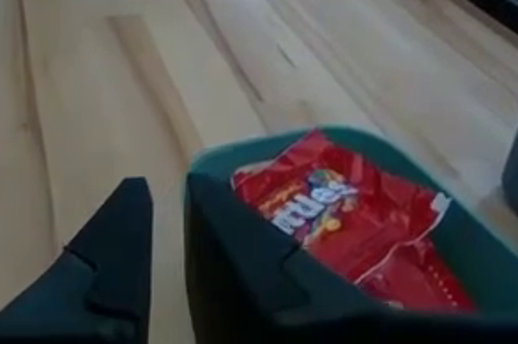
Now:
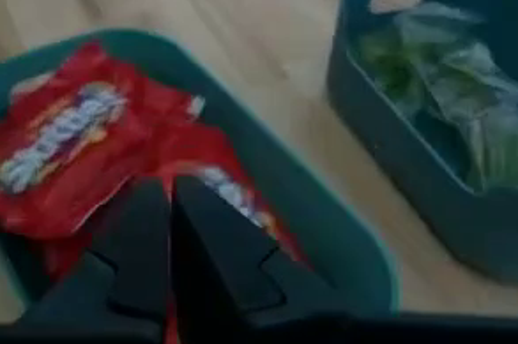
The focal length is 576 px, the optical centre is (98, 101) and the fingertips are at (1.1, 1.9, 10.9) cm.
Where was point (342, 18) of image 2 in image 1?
out of view
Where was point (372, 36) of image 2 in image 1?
out of view
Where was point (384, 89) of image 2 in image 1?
out of view
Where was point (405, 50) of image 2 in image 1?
out of view
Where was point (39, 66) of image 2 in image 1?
[268, 151]
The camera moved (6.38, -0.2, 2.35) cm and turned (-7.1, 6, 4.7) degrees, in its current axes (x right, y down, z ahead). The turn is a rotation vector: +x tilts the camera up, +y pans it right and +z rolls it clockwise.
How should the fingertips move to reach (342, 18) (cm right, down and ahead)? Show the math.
Same point in image 1: out of view, so can't triangulate
Depth ≈ 27.5 cm
Right of the camera = (x - centre x) × depth / focal length = (342 - 98) × 27.5 / 576 = 11.6 cm
Down from the camera = (y - centre y) × depth / focal length = (18 - 101) × 27.5 / 576 = -4.0 cm
From the fingertips = (right, down, depth) - fingertips = (11.6, -4.0, 27.5) - (1.1, 1.9, 10.9) = (10.5, -5.9, 16.6) cm
Would the fingertips close on that exact spot? no
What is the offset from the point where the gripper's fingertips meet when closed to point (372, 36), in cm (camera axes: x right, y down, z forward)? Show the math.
Same point in image 1: out of view, so can't triangulate
Depth ≈ 29.3 cm
Right of the camera = (x - centre x) × depth / focal length = (372 - 98) × 29.3 / 576 = 13.9 cm
Down from the camera = (y - centre y) × depth / focal length = (36 - 101) × 29.3 / 576 = -3.3 cm
From the fingertips = (right, down, depth) - fingertips = (13.9, -3.3, 29.3) - (1.1, 1.9, 10.9) = (12.8, -5.2, 18.4) cm
Would the fingertips close on that exact spot? no
